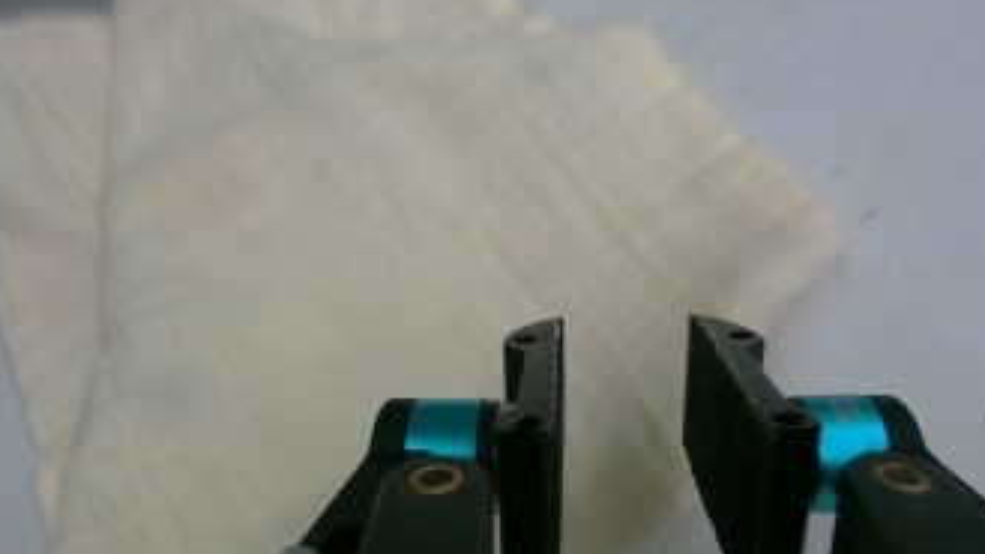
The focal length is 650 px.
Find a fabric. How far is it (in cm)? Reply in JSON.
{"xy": [351, 178], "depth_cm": 18.3}
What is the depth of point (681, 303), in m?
0.148
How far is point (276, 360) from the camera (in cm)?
15.8
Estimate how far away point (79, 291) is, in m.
0.180
